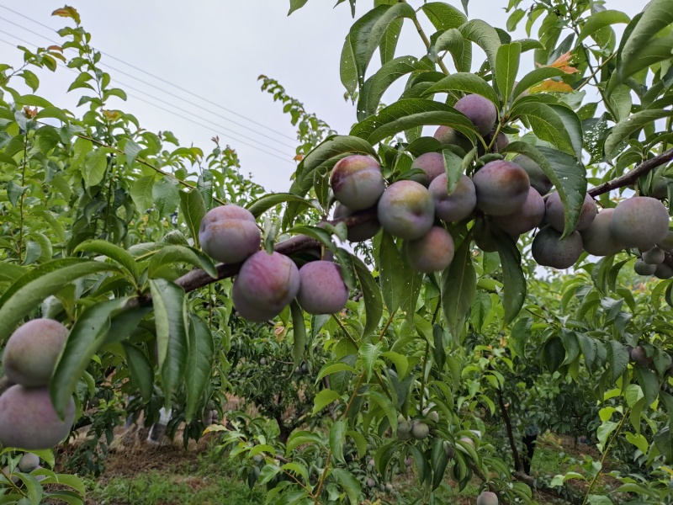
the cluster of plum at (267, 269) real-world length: 12.0 centimeters
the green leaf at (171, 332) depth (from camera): 37.3 centimeters
